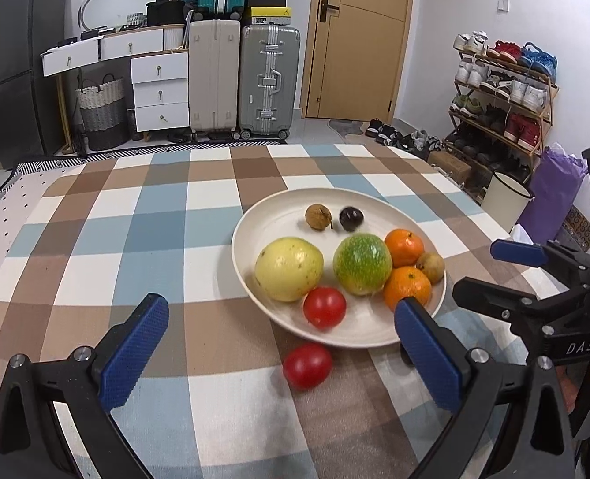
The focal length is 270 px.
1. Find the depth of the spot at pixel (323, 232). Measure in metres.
0.33 m
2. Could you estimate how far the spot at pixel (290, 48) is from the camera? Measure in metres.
1.41 m
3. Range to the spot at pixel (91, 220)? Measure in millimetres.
293 mm
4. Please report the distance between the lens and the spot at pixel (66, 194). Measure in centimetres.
33 cm
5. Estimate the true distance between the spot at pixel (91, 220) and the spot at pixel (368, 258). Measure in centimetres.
35 cm
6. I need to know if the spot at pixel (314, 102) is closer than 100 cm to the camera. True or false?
false
